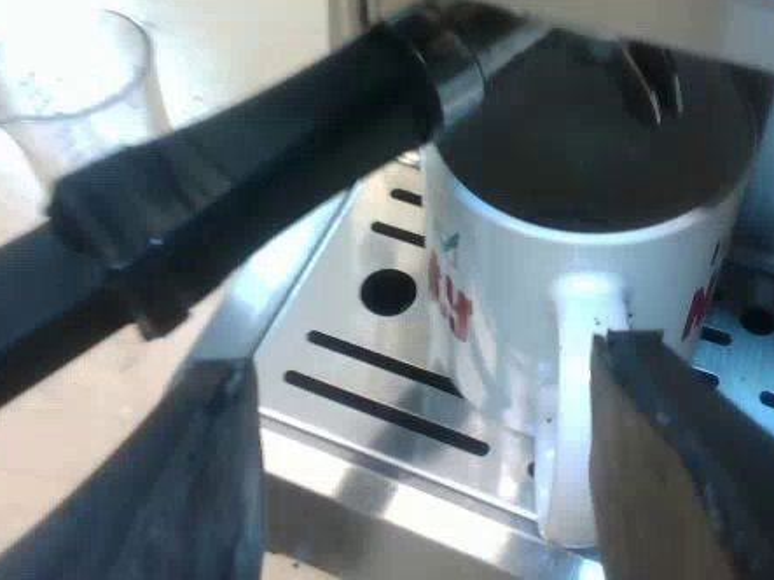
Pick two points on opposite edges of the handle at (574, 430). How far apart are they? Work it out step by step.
True size ~ 6.3 cm
Endpoints: (562, 544), (593, 273)
Size in pixels = sqrt((593 - 562)**2 + (544 - 273)**2) = 273 px
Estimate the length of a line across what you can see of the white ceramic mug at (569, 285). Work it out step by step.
True size ~ 7.3 cm
Endpoints: (427, 245), (699, 323)
Size in pixels = sqrt((699 - 427)**2 + (323 - 245)**2) = 283 px
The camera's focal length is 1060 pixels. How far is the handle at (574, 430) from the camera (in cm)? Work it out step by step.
Distance from the camera = focal length * true size / size in pixels = 1060 * 6.3 / 273 = 24.5 cm
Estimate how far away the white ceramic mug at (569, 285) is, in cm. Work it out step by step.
Distance from the camera = focal length * true size / size in pixels = 1060 * 7.3 / 283 = 27.3 cm
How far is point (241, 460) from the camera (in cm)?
11.8
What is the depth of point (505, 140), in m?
0.25
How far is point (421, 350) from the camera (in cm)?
32.8
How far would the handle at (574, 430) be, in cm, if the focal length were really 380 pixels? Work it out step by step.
Distance from the camera = focal length * true size / size in pixels = 380 * 6.3 / 273 = 8.8 cm
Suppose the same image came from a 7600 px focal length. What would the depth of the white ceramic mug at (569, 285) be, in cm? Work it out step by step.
Distance from the camera = focal length * true size / size in pixels = 7600 * 7.3 / 283 = 196.0 cm
